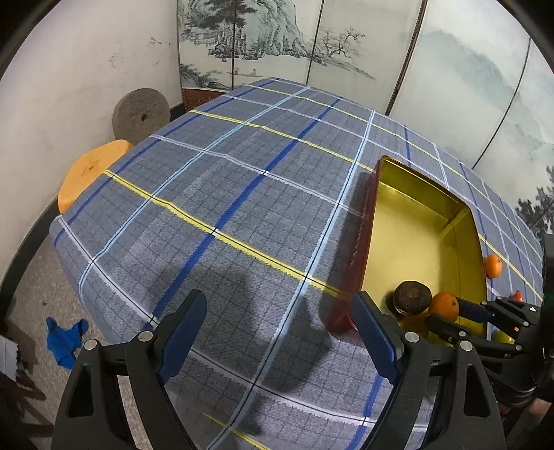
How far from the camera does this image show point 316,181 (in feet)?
0.91

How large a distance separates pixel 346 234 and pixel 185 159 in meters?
0.24

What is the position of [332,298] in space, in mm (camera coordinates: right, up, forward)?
(51, -60, 188)

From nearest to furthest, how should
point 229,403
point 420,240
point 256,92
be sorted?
point 229,403 < point 420,240 < point 256,92

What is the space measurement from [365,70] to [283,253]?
37.77 inches

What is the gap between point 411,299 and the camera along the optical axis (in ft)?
0.54

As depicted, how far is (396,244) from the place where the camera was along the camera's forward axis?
232 millimetres

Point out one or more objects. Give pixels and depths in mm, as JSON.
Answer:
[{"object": "plaid-covered desk", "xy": [241, 194], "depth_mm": 248}, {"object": "held orange", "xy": [444, 304], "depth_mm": 154}, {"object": "gold tin", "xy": [426, 236], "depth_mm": 246}, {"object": "dark brown fruit", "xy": [412, 298], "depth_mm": 165}]

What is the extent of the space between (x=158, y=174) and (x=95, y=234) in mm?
120

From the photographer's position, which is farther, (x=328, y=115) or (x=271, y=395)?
(x=328, y=115)

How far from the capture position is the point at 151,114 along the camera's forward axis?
112.8cm

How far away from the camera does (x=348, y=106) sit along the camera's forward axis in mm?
475

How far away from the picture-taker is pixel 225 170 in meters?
0.27

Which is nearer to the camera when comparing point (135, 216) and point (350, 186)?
point (135, 216)

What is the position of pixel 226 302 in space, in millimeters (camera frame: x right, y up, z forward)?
(-45, -60, 175)

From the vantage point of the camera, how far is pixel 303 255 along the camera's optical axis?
0.21 metres

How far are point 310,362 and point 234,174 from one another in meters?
0.23

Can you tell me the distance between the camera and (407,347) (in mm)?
64
